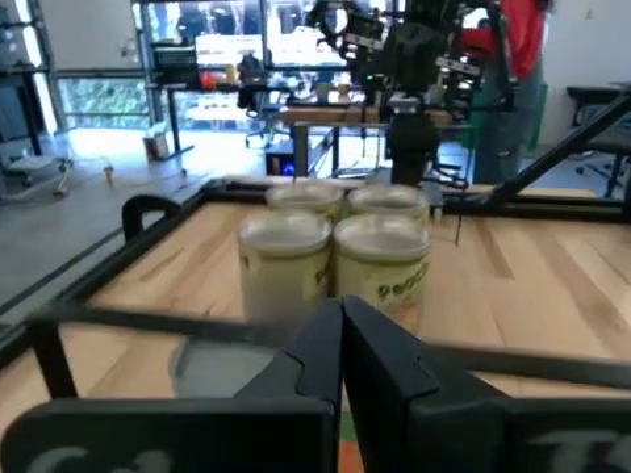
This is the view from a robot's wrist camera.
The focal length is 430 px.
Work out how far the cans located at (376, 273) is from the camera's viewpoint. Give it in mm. 274
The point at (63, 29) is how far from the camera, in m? 4.666
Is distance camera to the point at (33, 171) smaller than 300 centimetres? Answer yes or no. no
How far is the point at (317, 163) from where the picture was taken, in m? 2.685
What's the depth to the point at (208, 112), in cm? 486.8
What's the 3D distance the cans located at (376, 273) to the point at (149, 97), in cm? 513.3
